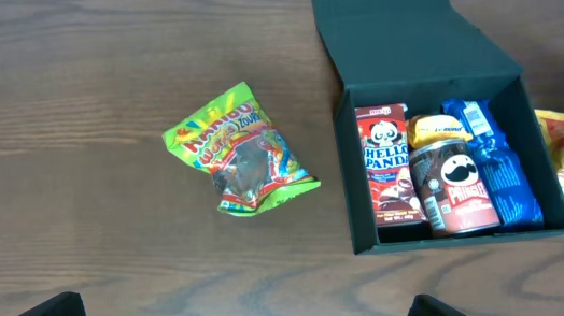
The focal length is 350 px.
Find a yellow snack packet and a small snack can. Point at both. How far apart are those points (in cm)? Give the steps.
Yellow snack packet: at (429, 128), depth ~ 39.8 cm
Small snack can: at (449, 186), depth ~ 36.8 cm
Difference in the image plane ~ 6.7 cm
Depth difference = 39.8 - 36.8 = 3.0 cm
Distance = sqrt(difference in the image plane**2 + depth difference**2) = sqrt(6.7**2 + 3.0**2) = 7.3 cm
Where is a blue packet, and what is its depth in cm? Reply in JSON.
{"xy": [494, 157], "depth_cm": 39.1}
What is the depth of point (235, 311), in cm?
41.0
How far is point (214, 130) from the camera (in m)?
0.43
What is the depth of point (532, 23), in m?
0.49
